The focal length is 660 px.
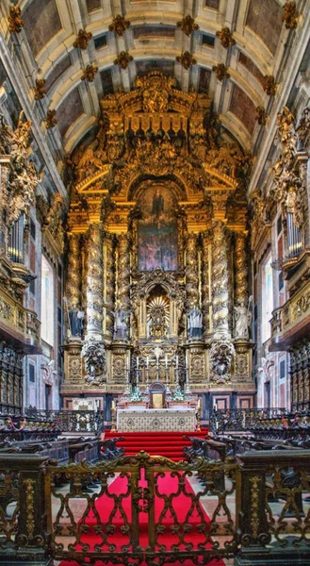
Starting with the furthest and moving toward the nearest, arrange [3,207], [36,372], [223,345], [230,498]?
[223,345] → [36,372] → [3,207] → [230,498]

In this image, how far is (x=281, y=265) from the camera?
1691cm

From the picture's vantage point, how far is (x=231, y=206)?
26.7 metres

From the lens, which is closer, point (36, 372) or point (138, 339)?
point (36, 372)

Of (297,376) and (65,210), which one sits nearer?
(297,376)

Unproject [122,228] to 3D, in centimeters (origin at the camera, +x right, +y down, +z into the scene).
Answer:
(-129, -219, 2670)

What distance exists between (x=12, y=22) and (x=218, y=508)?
1509 centimetres

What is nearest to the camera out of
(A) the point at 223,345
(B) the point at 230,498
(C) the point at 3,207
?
(B) the point at 230,498

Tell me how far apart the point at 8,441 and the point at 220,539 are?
410cm

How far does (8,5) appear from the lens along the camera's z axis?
16781 millimetres

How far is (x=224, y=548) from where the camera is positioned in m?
5.04

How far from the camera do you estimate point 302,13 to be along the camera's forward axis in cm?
1628

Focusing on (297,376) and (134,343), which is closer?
(297,376)

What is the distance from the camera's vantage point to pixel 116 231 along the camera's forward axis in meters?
26.7

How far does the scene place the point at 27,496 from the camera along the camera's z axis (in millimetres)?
5094

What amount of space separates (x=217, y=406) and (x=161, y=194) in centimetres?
911

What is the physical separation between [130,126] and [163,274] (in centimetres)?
602

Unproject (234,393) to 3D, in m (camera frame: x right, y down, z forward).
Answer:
(2.96, 4.14, 24.75)

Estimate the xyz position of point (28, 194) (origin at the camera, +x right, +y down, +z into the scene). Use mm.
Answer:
(-3295, -2299, 17266)

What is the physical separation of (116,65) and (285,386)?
1340 cm

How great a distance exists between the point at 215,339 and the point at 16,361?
369 inches

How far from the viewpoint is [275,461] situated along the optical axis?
514 centimetres

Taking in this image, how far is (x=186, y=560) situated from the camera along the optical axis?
537 centimetres
